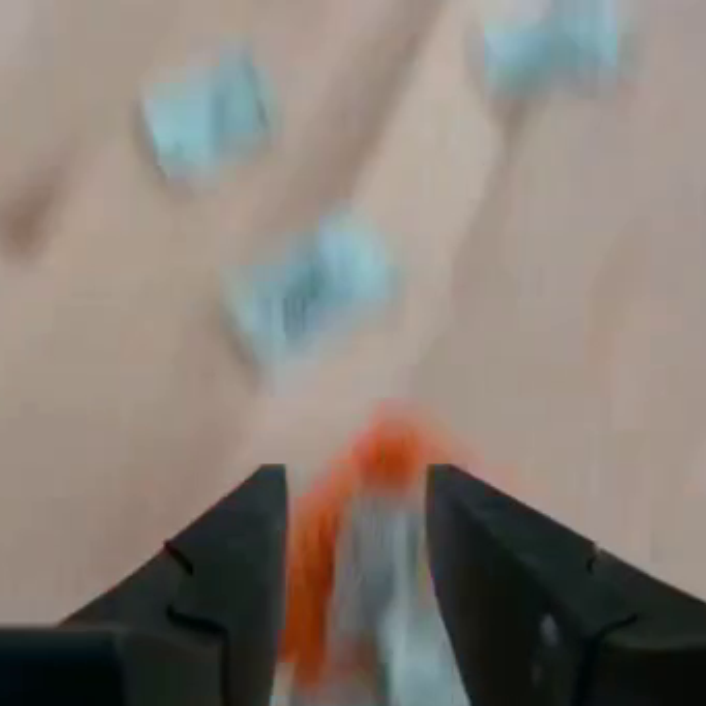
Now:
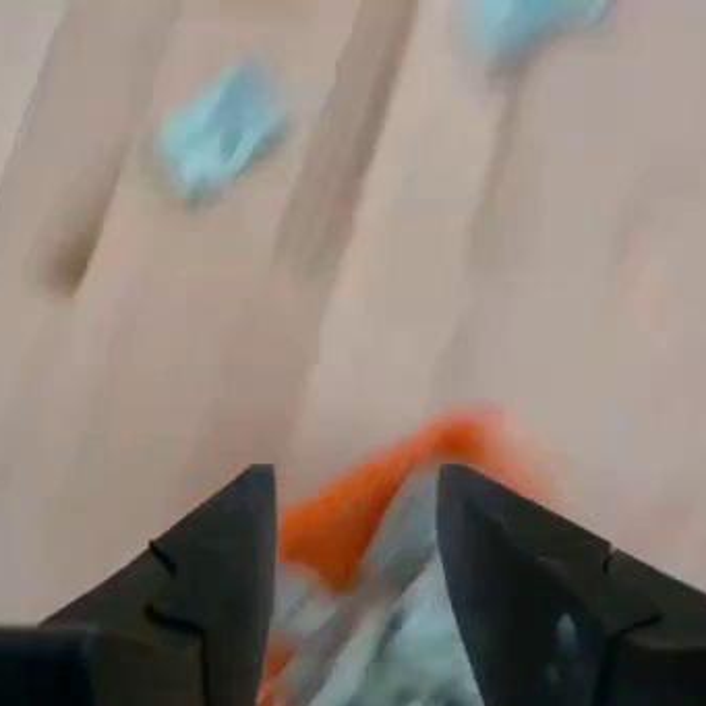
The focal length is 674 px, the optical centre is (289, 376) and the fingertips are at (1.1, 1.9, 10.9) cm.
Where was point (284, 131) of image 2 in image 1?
[274, 125]
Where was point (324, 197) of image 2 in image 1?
[311, 198]
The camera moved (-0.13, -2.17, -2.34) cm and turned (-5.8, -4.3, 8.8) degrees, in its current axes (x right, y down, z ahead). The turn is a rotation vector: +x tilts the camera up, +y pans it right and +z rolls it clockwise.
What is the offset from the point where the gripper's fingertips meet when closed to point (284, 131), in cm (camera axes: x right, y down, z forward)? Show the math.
Same point in image 1: (274, 125)
Lens distortion: small
With the camera's turn undone = (274, 125) rotated by (5.8, 4.3, -8.8) degrees = (280, 46)
Shift in y = 46 - 131 = -85 px
Pixels from centre = 46 - 376 = -330 px
Depth = (focal length * move down - pixels from centre * move ahead) / shift = (674 * (-2.17) - (-330) * (-2.34)) / (-85) = (-1462.58 - 772.2) / (-85) = -2234.78 / (-85) = 26.3 cm
Right of the camera = (x - centre x) * depth / focal length = (284 - 289) * 26.3 / 674 = -0.2 cm
Down from the camera = (y - centre y) * depth / focal length = (131 - 376) * 26.3 / 674 = -9.6 cm
From the fingertips = (right, down, depth) - fingertips = (-0.2, -9.6, 26.3) - (1.1, 1.9, 10.9) = (-1.3, -11.5, 15.4) cm
Between the fingers? no
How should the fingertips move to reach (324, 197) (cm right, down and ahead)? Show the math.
Same point in image 1: (311, 198)
Lens distortion: small
With the camera's turn undone = (311, 198) rotated by (5.8, 4.3, -8.8) degrees = (329, 117)
Shift in y = 117 - 197 = -80 px
Pixels from centre = 117 - 376 = -259 px
Depth = (focal length * move down - pixels from centre * move ahead) / shift = (674 * (-2.17) - (-259) * (-2.34)) / (-80) = (-1462.58 - 606.06) / (-80) = -2068.64 / (-80) = 25.9 cm
Right of the camera = (x - centre x) * depth / focal length = (324 - 289) * 25.9 / 674 = 1.3 cm
Down from the camera = (y - centre y) * depth / focal length = (197 - 376) * 25.9 / 674 = -6.9 cm
From the fingertips = (right, down, depth) - fingertips = (1.3, -6.9, 25.9) - (1.1, 1.9, 10.9) = (0.2, -8.8, 15.0) cm
Between the fingers? no
